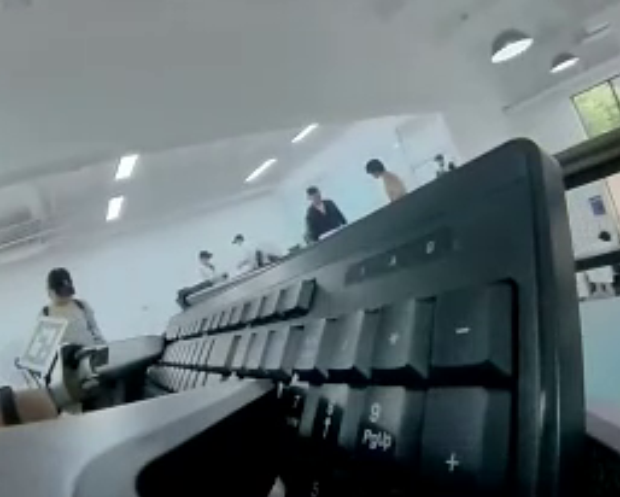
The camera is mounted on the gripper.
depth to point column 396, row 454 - 0.083 meters
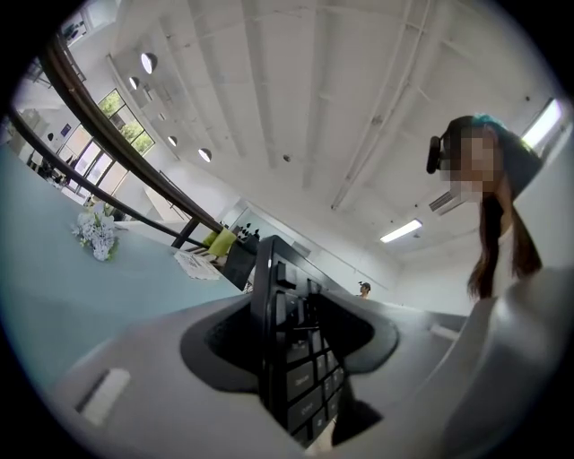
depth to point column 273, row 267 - 0.097 meters
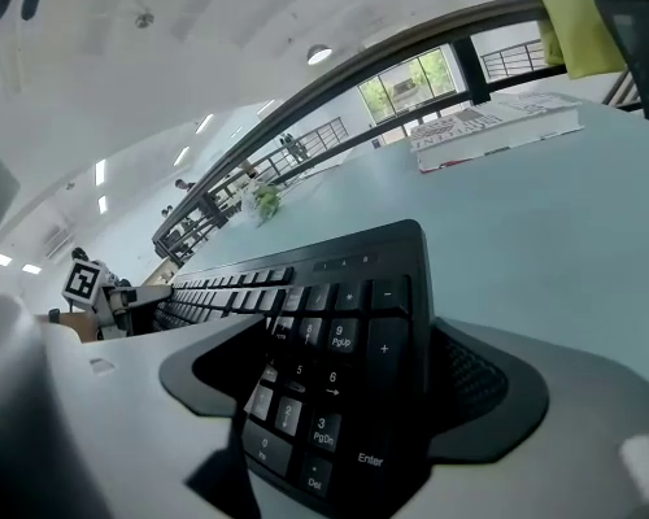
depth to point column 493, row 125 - 0.157 meters
